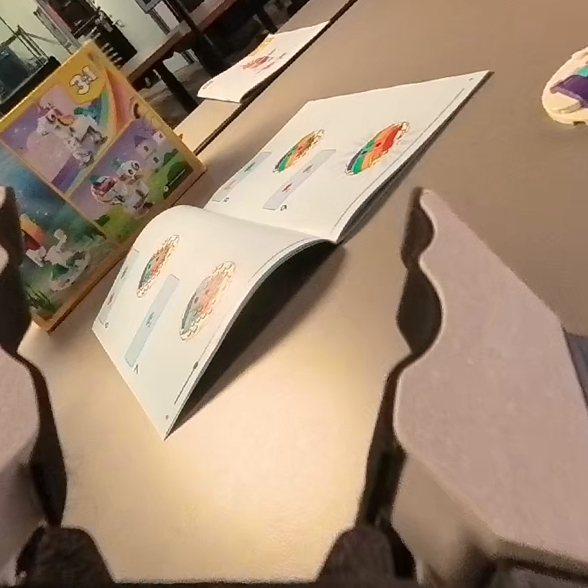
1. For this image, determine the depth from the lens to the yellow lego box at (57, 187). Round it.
The yellow lego box at (57, 187) sits about 0.42 m away.
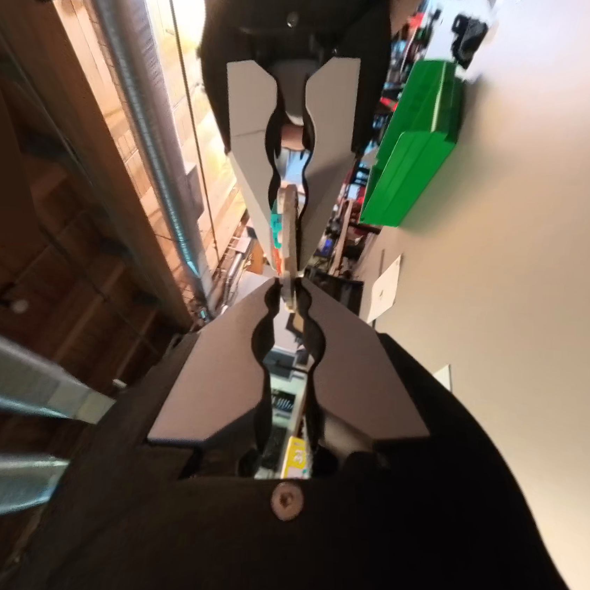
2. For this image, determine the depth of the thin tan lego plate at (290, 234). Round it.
The thin tan lego plate at (290, 234) sits about 0.13 m away.
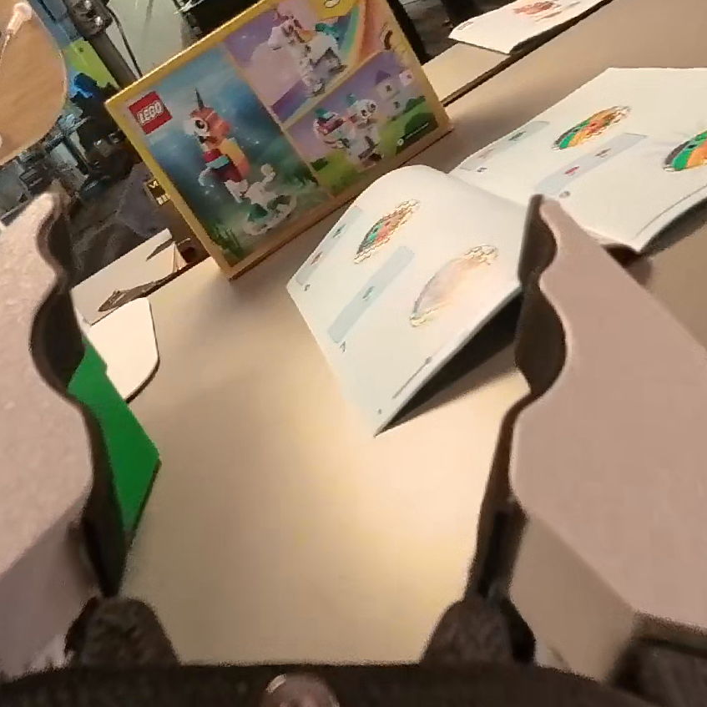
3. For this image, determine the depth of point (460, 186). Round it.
Point (460, 186) sits about 0.34 m away.
